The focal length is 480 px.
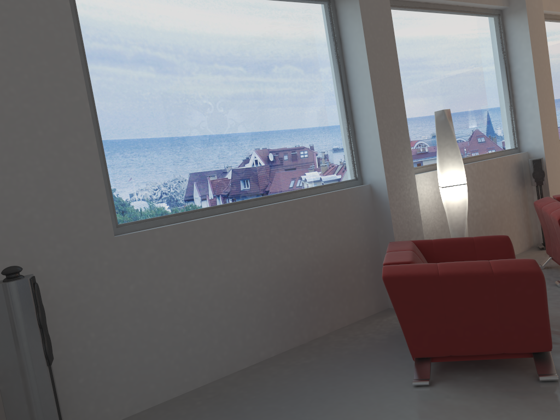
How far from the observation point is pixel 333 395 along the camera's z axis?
3068 millimetres

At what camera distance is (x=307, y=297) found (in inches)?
162

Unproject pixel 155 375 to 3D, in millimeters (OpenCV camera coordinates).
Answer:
(-860, 1148, 3354)

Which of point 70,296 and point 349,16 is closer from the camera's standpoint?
point 70,296

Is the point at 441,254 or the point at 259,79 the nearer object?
the point at 441,254

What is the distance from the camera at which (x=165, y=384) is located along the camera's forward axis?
3.39 metres

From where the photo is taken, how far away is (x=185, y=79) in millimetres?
3690

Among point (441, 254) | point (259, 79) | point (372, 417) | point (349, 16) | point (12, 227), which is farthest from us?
point (349, 16)

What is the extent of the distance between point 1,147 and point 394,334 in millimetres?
3115

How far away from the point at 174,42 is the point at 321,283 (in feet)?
7.50

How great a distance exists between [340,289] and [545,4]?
16.6 feet

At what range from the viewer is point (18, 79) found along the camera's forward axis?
9.66 feet

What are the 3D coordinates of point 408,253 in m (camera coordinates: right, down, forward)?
(0.90, 0.31, 3.42)

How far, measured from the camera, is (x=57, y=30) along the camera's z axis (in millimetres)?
3075

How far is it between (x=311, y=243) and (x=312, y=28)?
76.9 inches

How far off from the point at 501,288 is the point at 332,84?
2454 mm

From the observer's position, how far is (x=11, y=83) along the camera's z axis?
9.58 ft

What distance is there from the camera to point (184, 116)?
12.1ft

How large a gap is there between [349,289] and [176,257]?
5.50 ft

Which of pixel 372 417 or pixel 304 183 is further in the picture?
pixel 304 183

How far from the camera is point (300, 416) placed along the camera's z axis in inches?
113

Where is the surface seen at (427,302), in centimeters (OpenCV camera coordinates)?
(92, 57, 300)

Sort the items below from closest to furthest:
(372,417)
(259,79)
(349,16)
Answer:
(372,417) → (259,79) → (349,16)
